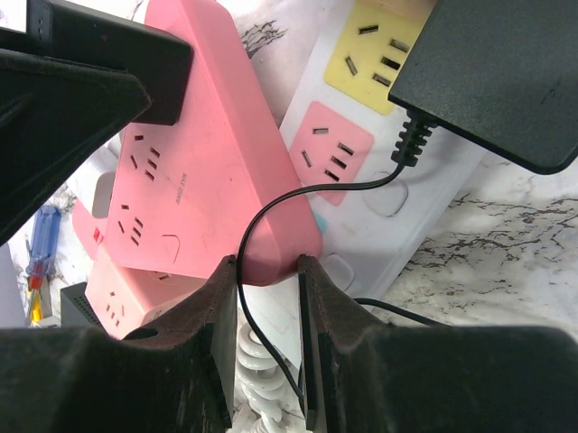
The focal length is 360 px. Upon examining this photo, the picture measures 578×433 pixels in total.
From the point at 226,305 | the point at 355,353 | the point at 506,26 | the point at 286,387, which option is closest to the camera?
the point at 355,353

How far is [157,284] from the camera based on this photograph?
0.215 m

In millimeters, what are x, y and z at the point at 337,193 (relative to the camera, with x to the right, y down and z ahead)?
(19, -11, 147)

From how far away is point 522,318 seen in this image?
14.2 centimetres

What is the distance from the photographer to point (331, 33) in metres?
0.137

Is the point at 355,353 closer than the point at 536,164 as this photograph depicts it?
Yes

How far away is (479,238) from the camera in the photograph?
0.145 meters

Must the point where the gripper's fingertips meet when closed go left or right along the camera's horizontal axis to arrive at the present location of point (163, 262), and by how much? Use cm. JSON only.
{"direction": "left", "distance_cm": 5.8}

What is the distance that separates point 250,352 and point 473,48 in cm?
18.9

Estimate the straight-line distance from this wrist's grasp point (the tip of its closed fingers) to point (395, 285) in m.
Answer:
0.061

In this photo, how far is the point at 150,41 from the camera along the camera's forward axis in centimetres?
12.5

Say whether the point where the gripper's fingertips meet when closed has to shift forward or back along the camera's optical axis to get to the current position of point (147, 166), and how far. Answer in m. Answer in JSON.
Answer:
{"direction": "forward", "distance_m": 0.022}

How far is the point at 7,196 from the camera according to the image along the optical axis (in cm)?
10.5

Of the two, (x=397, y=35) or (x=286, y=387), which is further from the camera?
(x=286, y=387)

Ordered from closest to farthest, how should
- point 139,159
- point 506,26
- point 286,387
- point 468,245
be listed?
point 506,26 → point 468,245 → point 139,159 → point 286,387

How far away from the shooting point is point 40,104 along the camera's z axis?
0.333ft

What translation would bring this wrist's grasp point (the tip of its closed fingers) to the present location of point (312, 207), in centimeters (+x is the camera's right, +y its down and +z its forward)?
(1.5, -2.4, 0.6)

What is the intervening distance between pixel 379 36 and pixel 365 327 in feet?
0.339

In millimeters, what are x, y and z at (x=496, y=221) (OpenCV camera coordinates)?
(82, 1, 140)

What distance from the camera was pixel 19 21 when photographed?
34.1 centimetres

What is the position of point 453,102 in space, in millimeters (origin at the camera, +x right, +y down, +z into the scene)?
(38, -27, 81)

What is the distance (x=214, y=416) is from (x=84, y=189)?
22.0cm

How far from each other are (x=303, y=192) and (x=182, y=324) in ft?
0.266

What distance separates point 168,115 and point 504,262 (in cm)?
14.9

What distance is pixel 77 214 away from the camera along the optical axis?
1.085 feet

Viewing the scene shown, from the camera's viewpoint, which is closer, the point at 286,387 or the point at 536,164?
the point at 536,164
